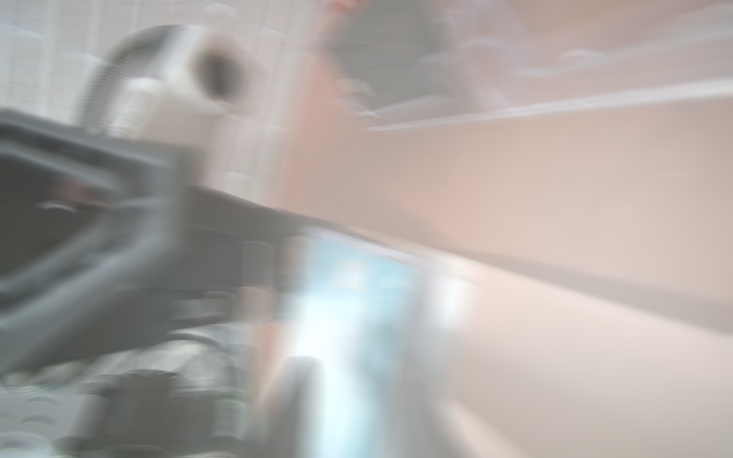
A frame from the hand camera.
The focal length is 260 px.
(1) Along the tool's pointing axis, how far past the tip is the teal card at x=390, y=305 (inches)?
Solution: 0.4
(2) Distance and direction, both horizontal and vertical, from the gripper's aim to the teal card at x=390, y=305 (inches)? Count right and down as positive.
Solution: 0.6, -0.7
